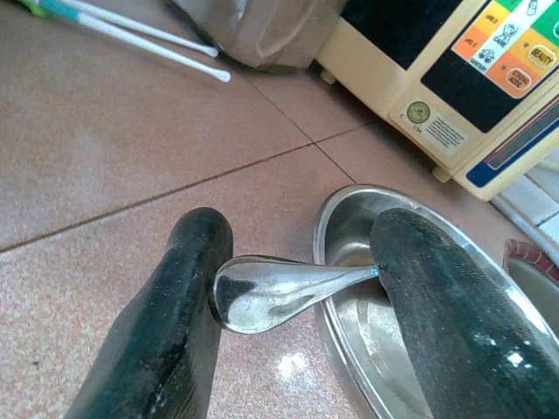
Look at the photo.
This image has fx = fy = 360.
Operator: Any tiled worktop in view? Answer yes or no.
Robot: Yes
